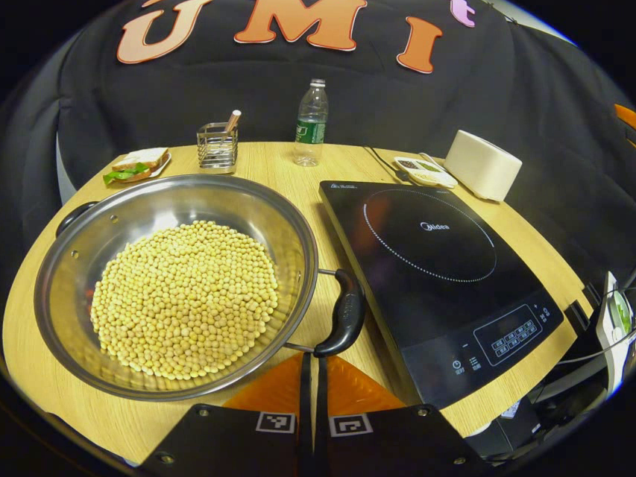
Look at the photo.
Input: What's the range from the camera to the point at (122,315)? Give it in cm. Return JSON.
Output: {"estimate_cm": 16.5}
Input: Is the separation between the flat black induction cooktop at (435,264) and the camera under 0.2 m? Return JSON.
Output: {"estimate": false}
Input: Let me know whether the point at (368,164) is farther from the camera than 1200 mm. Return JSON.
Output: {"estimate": false}
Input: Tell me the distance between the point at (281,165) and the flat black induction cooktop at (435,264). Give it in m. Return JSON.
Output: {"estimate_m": 0.412}
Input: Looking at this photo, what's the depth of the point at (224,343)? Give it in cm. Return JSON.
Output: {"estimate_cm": 17.5}
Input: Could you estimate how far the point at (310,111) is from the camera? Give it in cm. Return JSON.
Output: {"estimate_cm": 44.5}
